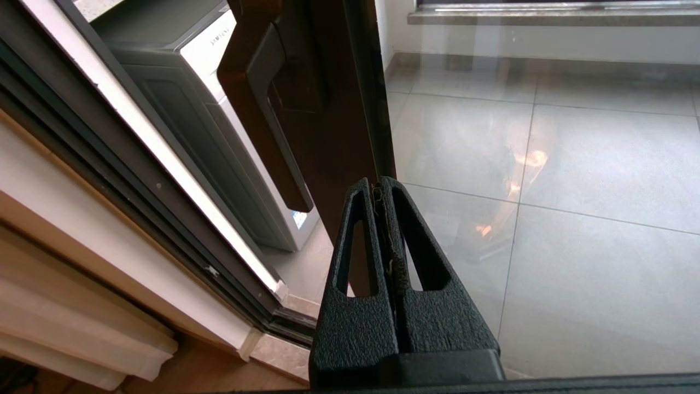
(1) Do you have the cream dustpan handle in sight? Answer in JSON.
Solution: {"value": false}
(2) dark pull handle visible? Answer in JSON.
Solution: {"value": true}
(3) So how far away from us is pixel <496, 303> in this picture in cm? Roughly is fine. Answer in JSON.
Solution: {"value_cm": 109}
